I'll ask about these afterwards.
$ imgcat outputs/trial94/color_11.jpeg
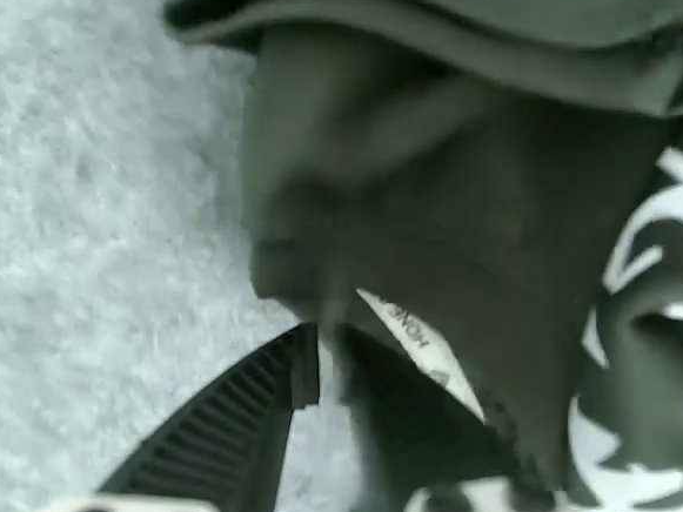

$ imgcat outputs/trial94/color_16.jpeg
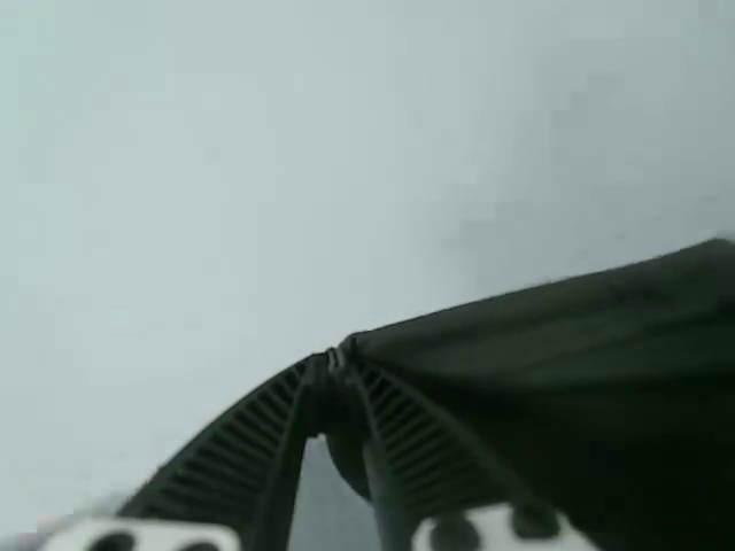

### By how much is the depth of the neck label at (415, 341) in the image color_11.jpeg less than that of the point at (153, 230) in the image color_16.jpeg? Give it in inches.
7.2 in.

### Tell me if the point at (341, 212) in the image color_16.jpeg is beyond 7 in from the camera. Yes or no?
Yes.

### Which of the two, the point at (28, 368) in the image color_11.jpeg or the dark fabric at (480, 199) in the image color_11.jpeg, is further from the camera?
The point at (28, 368) in the image color_11.jpeg.

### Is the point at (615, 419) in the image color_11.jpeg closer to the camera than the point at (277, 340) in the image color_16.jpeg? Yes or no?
Yes.

